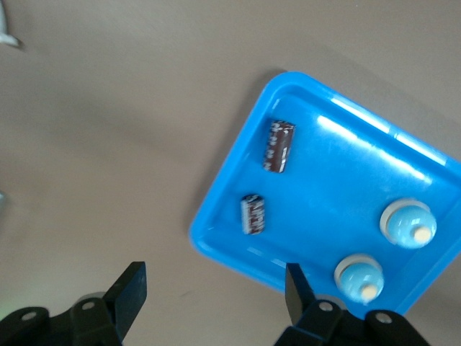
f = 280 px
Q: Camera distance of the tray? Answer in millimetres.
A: about 365 mm
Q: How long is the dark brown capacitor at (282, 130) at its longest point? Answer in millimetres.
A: about 61 mm
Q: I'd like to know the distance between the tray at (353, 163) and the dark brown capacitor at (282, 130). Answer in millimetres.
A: about 112 mm
